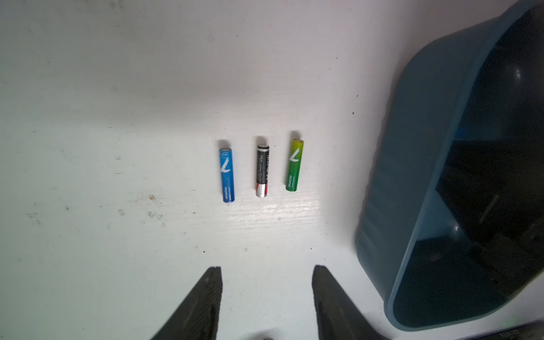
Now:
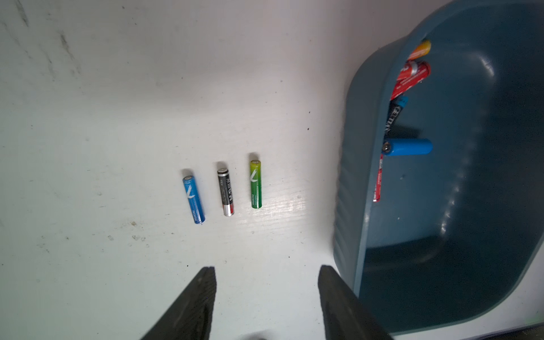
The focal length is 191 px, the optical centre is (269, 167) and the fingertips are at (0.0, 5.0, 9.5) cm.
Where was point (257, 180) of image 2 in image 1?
[298, 161]
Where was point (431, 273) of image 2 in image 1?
[444, 271]
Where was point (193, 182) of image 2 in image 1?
[230, 155]
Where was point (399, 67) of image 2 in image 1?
[491, 45]
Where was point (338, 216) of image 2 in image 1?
[370, 208]
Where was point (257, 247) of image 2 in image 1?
[281, 235]
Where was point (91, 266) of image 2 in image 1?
[91, 245]
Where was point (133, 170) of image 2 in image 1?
[162, 134]
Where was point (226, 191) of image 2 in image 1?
[264, 169]
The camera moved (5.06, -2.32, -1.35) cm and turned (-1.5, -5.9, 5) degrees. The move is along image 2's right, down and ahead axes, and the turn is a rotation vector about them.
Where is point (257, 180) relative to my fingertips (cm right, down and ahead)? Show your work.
Same point in image 1: (298, 161)
Lens distortion: small
Without the rotation = (298, 161) rotated by (1.5, 5.9, -5) degrees = (318, 152)
Disparity in x = 318 − 257 = 61 px
Pixels from centre = 318 − 269 = 49 px
Depth = (focal length × move right − pixels from centre × move ahead) ÷ disparity = (191 × 5.06 − 49 × (-1.35)) ÷ 61 = (966.46 − (-66.15)) ÷ 61 = 1032.61 ÷ 61 = 16.9 cm
Right of the camera = (x − centre x) × depth ÷ focal length = (257 − 269) × 16.9 ÷ 191 = -1.1 cm
Down from the camera = (y − centre y) × depth ÷ focal length = (180 − 167) × 16.9 ÷ 191 = 1.2 cm
From the fingertips = (right, down, depth) − fingertips = (-1.1, 1.2, 16.9) − (0.0, 5.0, 9.5) = (-1.1, -3.8, 7.4) cm
Would the fingertips close on that exact spot? no
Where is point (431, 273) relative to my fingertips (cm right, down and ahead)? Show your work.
Same point in image 1: (444, 271)
Lens distortion: small
Without the rotation = (444, 271) rotated by (1.5, 5.9, -5) degrees = (491, 258)
Disparity in x = 491 − 431 = 60 px
Pixels from centre = 491 − 269 = 222 px
Depth = (focal length × move right − pixels from centre × move ahead) ÷ disparity = (191 × 5.06 − 222 × (-1.35)) ÷ 60 = (966.46 − (-299.7)) ÷ 60 = 1266.16 ÷ 60 = 21.1 cm
Right of the camera ≈ 17.9 cm
Down from the camera ≈ 10.9 cm
From the fingertips = (right, down, depth) − fingertips = (17.9, 10.9, 21.1) − (0.0, 5.0, 9.5) = (17.9, 5.9, 11.6) cm
Would the fingertips close on that exact spot? no
